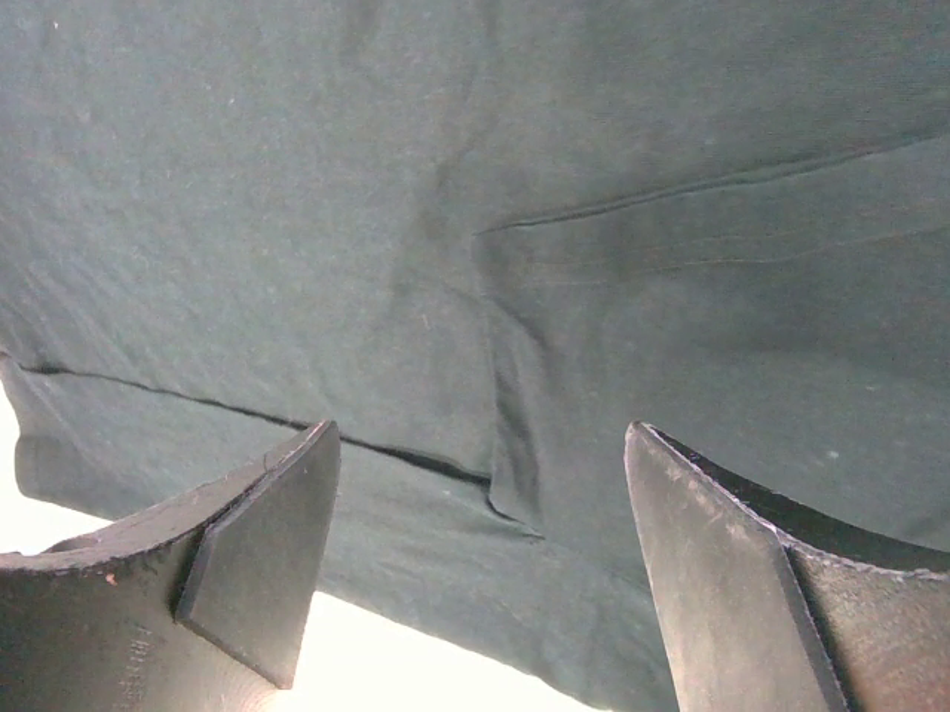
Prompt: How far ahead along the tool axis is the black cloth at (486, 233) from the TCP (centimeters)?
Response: 7.9 cm

